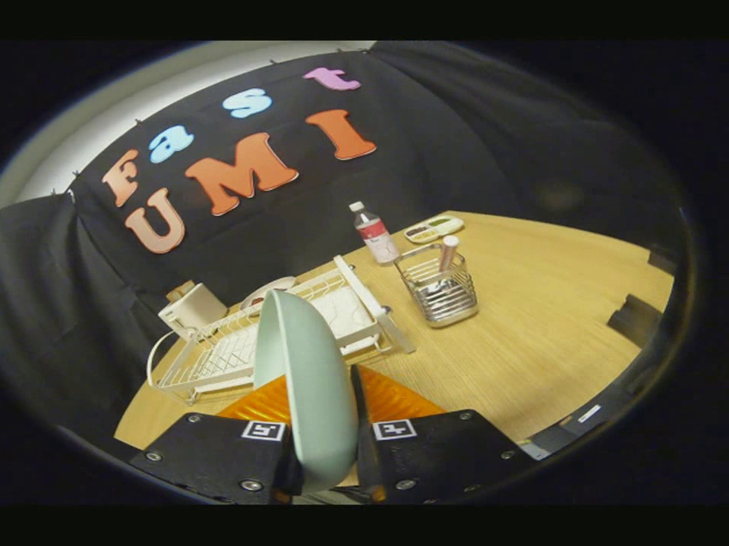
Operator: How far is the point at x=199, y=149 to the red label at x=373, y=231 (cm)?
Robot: about 66.4 centimetres
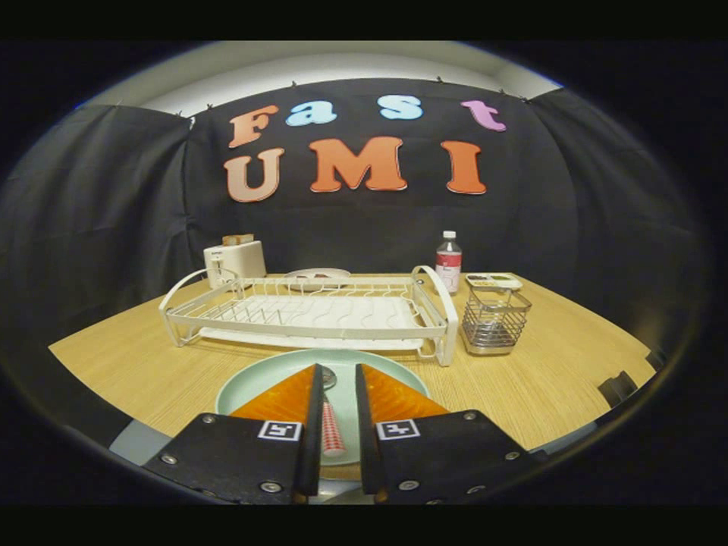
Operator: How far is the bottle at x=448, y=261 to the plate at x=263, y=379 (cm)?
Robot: about 47.7 centimetres
